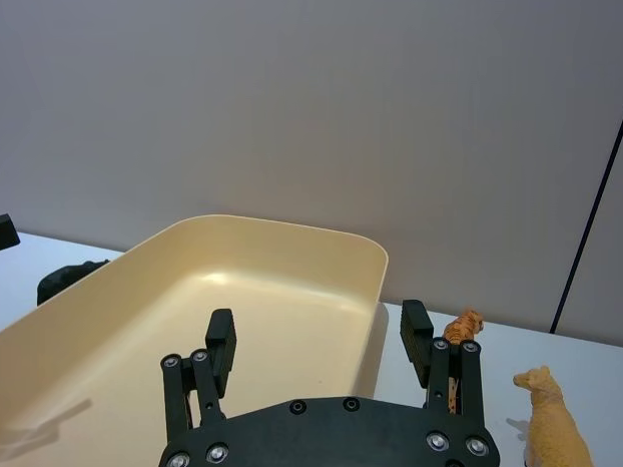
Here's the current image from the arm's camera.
In terms of distance to the camera, between the spot at pixel (x=445, y=198) and the tan animal toy at pixel (x=552, y=428) the larger belongs to the spot at pixel (x=445, y=198).
From where the picture was taken, the spot at pixel (x=588, y=31) is about 32 cm away.
Comparing how far the spot at pixel (x=202, y=343) and the spot at pixel (x=449, y=447) are from the camera, the farther is the spot at pixel (x=202, y=343).
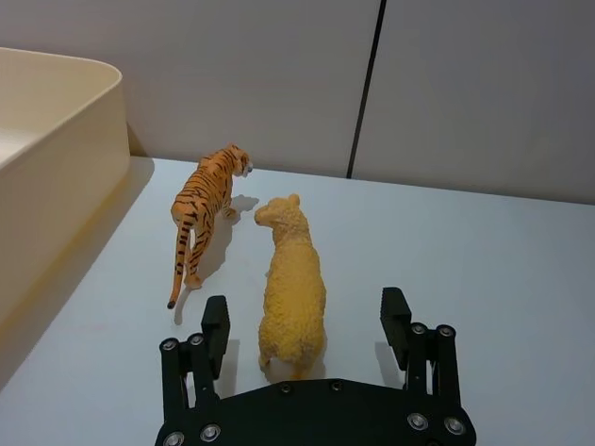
In terms of distance to the camera, between the spot at pixel (x=18, y=138) and the tiger at pixel (x=205, y=210) the larger belongs to the spot at pixel (x=18, y=138).
From where the picture was taken, the box wall at pixel (x=52, y=187) is about 21 cm away.
Comparing how far the spot at pixel (x=322, y=138) and the spot at pixel (x=544, y=405) are from the camera, the farther is the spot at pixel (x=322, y=138).
